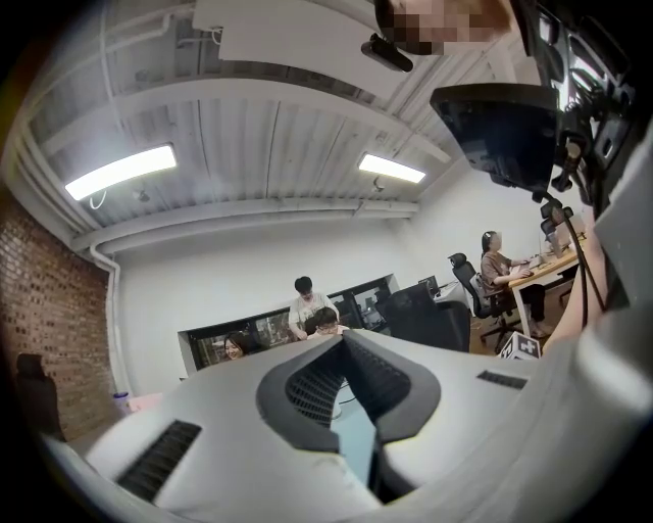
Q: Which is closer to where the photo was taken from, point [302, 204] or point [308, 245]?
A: point [302, 204]
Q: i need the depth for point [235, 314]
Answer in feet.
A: 5.2 feet
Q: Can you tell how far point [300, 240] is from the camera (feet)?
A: 7.6 feet
